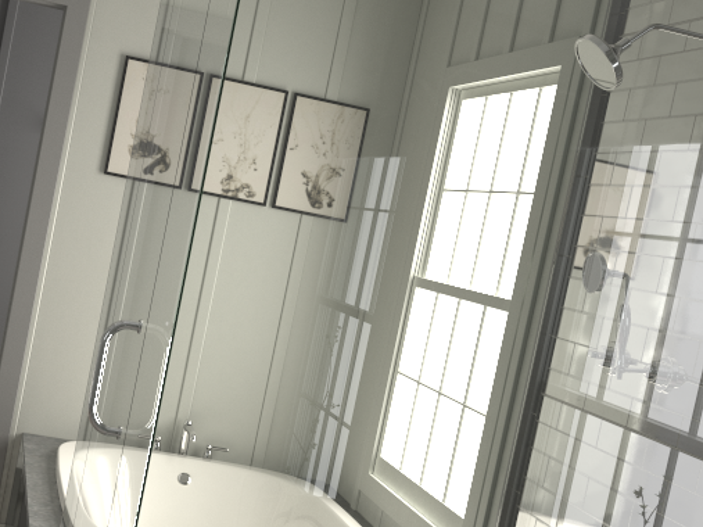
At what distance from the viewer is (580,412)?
2.11 metres

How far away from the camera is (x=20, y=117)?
5836 mm

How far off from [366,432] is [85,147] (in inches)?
116

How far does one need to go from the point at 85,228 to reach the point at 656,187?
9.79 ft

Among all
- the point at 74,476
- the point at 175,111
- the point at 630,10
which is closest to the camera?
the point at 630,10

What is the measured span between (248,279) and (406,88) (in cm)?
40

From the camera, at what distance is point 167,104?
2522 millimetres

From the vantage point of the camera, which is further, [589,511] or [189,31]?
[189,31]

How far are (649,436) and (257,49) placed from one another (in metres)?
0.93

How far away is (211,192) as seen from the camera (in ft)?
6.26

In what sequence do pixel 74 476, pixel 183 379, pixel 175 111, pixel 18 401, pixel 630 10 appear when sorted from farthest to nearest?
pixel 18 401
pixel 74 476
pixel 175 111
pixel 630 10
pixel 183 379

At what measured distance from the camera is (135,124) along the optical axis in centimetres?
469

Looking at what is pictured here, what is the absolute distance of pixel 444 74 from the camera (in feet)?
6.55

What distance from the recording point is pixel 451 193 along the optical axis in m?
2.02

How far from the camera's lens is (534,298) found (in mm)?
2070

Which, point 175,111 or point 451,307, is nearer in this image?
point 451,307

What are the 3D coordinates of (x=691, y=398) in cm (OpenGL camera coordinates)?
(57, -23, -216)

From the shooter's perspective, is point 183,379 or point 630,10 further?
point 630,10

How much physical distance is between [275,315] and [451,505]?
442 mm

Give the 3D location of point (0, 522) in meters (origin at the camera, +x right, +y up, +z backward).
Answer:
(-1.37, -1.02, -4.67)

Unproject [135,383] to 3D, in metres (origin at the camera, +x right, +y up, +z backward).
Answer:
(-0.40, -0.22, -2.21)

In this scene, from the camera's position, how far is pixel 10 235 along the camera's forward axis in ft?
19.2

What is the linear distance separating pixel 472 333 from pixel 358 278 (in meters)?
0.22
